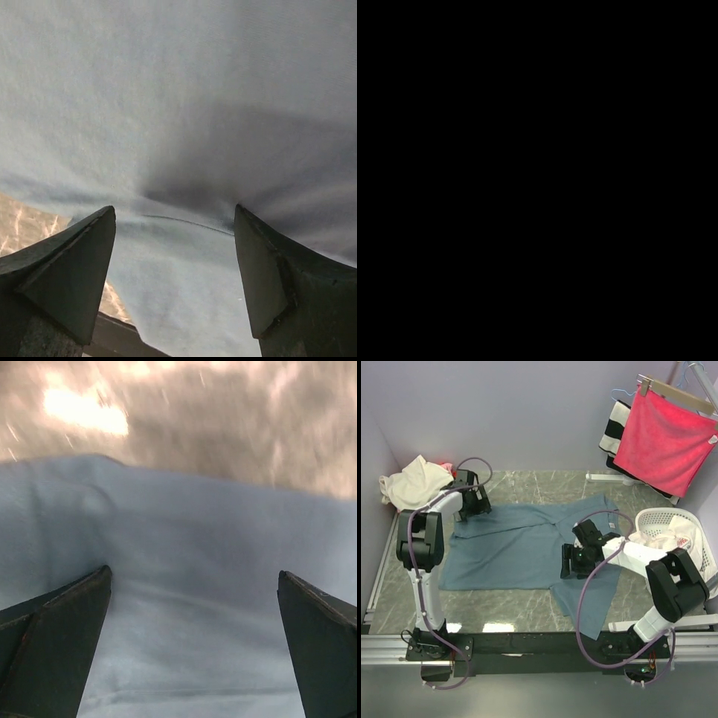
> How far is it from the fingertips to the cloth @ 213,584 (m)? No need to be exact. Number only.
0.02
